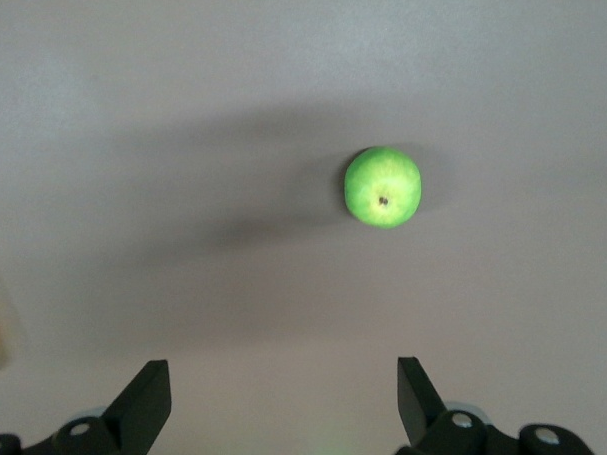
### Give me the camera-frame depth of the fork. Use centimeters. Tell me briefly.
There isn't a fork in this view.

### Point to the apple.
<384, 187>

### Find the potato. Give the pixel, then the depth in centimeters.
There isn't a potato in this view.

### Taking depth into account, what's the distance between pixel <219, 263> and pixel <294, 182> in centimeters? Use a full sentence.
The segment joining pixel <219, 263> and pixel <294, 182> has a length of 13.8 centimeters.

